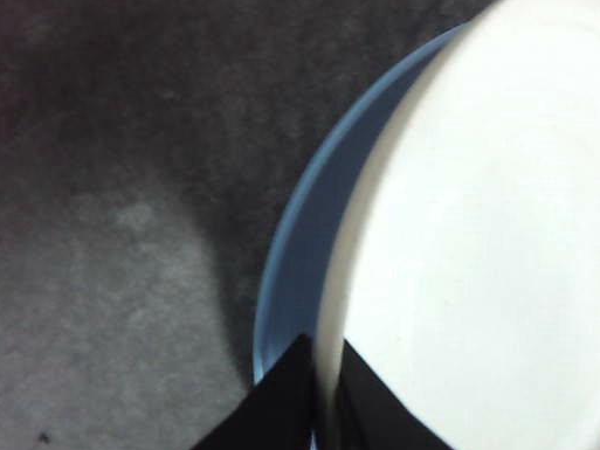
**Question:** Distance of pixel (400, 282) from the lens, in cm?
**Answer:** 13.2 cm.

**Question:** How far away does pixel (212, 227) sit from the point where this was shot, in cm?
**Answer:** 16.3 cm.

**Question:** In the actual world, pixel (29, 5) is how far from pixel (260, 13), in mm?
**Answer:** 58 mm.

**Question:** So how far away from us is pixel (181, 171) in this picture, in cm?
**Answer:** 15.5 cm.

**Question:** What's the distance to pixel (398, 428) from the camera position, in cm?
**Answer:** 8.0 cm.

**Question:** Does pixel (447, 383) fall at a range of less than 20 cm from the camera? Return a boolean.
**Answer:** True

